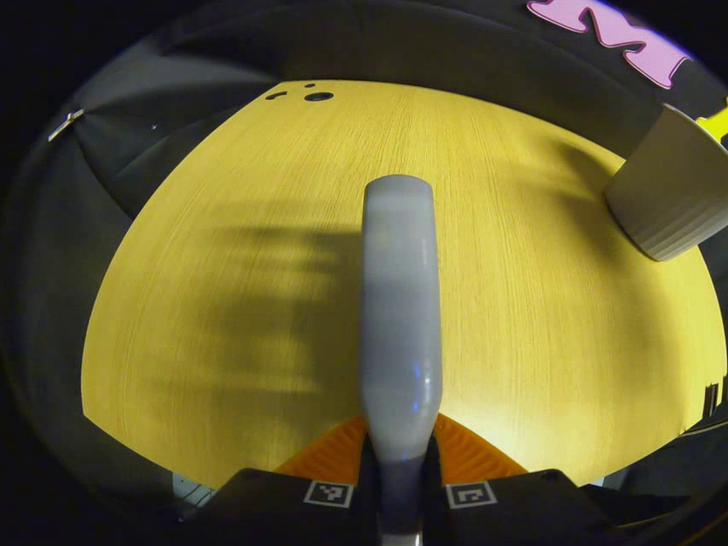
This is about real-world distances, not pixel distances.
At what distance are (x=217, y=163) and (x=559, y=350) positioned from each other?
451 millimetres

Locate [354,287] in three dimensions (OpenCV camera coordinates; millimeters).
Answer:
(-7, 12, 211)

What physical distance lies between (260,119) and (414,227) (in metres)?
0.405

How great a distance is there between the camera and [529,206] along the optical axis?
0.264 m

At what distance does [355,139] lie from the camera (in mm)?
314

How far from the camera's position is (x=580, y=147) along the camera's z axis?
371mm

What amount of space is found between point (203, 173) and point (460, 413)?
0.403 m

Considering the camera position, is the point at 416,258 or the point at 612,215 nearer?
the point at 416,258

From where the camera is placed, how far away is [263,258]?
0.733 ft

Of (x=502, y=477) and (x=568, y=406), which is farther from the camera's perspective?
(x=568, y=406)

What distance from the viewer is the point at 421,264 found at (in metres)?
0.113

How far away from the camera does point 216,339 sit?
18.8 centimetres

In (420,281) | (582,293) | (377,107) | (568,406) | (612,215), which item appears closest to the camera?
(420,281)

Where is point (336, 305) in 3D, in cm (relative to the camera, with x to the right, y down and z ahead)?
(-2.1, 2.7, 20.3)

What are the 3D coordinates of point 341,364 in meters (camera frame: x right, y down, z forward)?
(-0.017, 0.072, 0.180)

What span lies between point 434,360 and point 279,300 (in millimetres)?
141

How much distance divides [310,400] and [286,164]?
10.78 inches

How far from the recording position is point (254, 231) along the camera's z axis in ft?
0.783

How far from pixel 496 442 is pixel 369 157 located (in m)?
0.342

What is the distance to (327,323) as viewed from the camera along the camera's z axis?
0.642 feet

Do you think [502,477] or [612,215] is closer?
[502,477]

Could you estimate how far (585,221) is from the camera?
26.1cm

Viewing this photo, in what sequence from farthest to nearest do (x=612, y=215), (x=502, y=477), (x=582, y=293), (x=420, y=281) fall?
1. (x=612, y=215)
2. (x=582, y=293)
3. (x=420, y=281)
4. (x=502, y=477)
